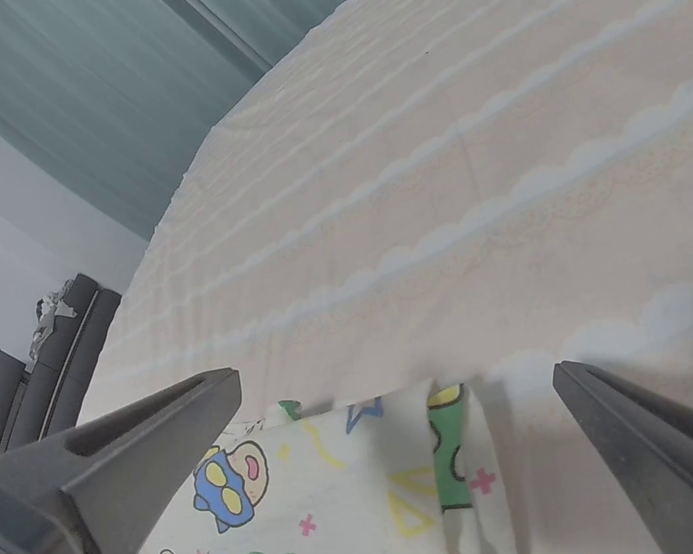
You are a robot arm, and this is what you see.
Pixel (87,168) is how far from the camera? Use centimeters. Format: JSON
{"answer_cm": 177.6}

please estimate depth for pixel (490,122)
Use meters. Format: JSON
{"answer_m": 0.179}

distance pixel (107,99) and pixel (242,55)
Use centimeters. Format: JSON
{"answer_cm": 78.7}

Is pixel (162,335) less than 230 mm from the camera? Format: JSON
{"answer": false}

